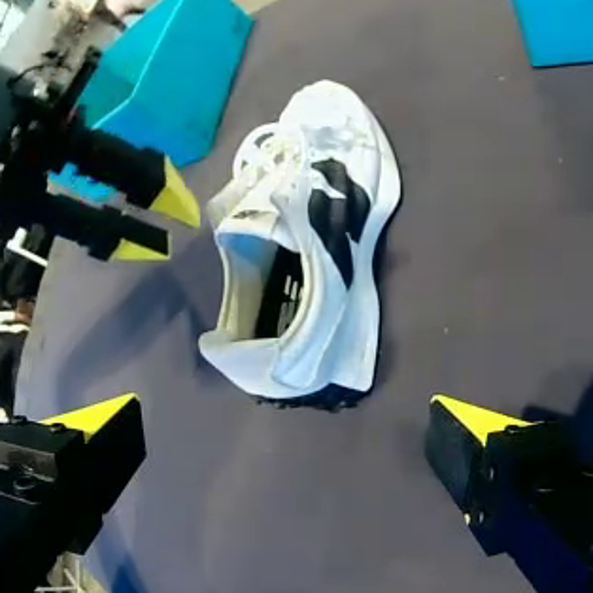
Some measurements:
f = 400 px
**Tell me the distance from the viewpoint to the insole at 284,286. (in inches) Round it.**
12 in.

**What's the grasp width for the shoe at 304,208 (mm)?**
I'd say 119 mm.

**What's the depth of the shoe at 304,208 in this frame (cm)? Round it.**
Close to 26 cm.

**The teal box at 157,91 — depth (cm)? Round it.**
Maybe 45 cm.

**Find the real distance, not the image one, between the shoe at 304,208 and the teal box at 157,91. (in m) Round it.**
0.32 m

